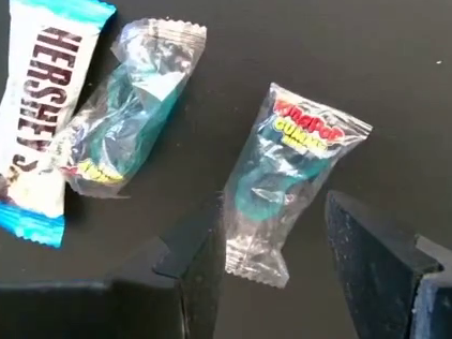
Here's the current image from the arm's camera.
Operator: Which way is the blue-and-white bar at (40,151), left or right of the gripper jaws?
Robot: Going by the photo, left.
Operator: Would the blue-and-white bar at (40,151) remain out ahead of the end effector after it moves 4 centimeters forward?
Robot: no
